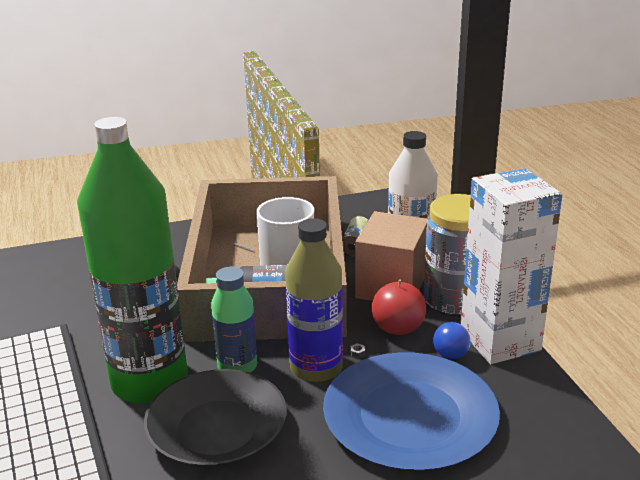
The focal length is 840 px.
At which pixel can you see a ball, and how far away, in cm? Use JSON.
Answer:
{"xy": [452, 340], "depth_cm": 95.5}

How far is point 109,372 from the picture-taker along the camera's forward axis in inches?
36.54

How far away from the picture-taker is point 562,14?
381.5 cm

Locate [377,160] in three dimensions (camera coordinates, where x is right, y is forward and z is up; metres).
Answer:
(0.240, 3.511, 0.332)

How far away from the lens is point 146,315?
34.31 inches

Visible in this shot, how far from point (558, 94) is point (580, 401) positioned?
332.7 centimetres

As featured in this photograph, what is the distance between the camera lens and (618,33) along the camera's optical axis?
392.2 centimetres

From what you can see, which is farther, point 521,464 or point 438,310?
point 438,310

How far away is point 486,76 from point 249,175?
56.72 inches

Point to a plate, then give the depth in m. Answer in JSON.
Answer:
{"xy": [215, 416], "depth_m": 0.897}

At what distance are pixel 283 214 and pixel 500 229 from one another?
0.362 m

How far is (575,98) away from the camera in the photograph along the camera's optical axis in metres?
4.039

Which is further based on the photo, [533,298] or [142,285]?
[533,298]

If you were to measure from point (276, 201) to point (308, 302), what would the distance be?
278mm

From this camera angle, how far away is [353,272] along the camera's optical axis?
1153 millimetres

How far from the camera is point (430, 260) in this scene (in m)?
1.038

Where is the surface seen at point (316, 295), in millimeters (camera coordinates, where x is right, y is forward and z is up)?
(-4, 893, -59)

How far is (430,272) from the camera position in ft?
3.428

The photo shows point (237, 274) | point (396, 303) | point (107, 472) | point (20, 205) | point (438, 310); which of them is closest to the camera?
point (107, 472)
